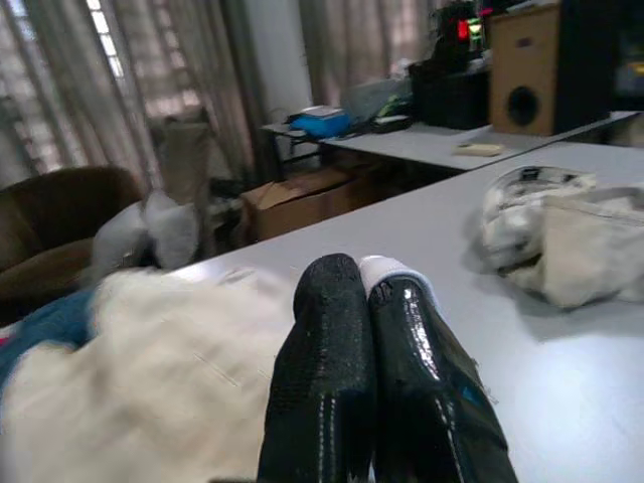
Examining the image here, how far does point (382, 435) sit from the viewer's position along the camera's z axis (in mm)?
65

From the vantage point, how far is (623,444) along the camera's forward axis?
0.318 metres

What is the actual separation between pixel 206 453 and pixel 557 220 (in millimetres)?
437

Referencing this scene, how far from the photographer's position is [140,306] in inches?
14.57

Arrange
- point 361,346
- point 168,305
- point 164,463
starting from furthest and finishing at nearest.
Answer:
point 168,305 > point 164,463 > point 361,346

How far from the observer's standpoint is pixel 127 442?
0.904 feet

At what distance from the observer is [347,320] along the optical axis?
0.230ft

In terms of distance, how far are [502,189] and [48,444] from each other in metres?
0.689

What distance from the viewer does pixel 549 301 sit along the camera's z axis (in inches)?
19.31

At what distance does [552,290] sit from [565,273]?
0.024 meters

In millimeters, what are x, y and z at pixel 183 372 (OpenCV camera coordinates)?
(-112, 105, 323)

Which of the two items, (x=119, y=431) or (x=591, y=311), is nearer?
(x=119, y=431)

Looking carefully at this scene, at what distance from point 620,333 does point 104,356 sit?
492 mm

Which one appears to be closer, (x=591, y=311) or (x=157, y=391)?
(x=157, y=391)

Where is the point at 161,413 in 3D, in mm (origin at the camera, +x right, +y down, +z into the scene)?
(-119, 125, 296)

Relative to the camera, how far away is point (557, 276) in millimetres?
455

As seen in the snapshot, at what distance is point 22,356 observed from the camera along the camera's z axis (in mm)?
403

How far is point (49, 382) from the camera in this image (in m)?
0.315

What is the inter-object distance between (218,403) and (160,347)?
0.232 feet

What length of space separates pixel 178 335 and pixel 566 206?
0.444 meters

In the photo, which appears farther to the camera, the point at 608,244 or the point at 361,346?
the point at 608,244

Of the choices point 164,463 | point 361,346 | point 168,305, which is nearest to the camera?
point 361,346

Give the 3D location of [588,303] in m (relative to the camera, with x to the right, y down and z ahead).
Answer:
(0.305, 0.073, 0.475)
